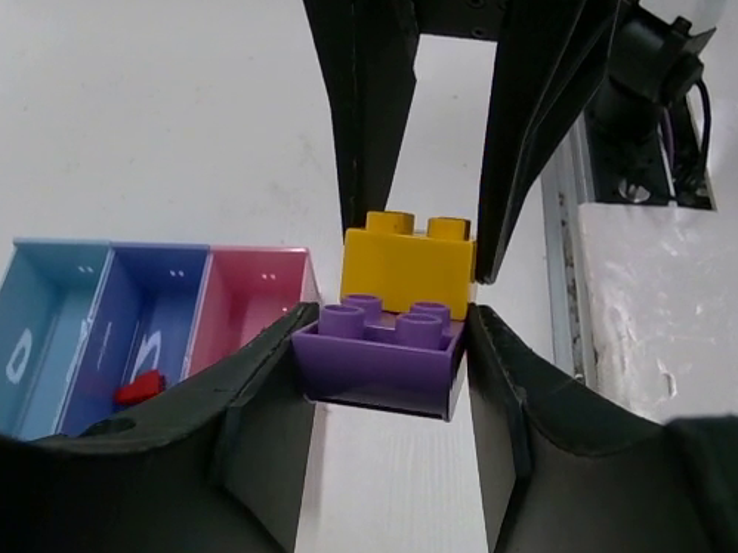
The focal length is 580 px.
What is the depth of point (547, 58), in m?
0.128
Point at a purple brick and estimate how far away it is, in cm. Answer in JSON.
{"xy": [370, 357], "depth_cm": 11.6}
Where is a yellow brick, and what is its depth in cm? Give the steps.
Pixel: (405, 268)
Edges: (343, 256), (472, 270)
Apparent span = sqrt((472 - 343)**2 + (270 - 256)**2) = 130 px
Physical span ~ 3.2 cm
Distance from the camera = focal length * physical span / apparent span = 580 * 3.2 / 130 = 14.3 cm
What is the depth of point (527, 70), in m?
0.130
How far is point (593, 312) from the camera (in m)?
0.493
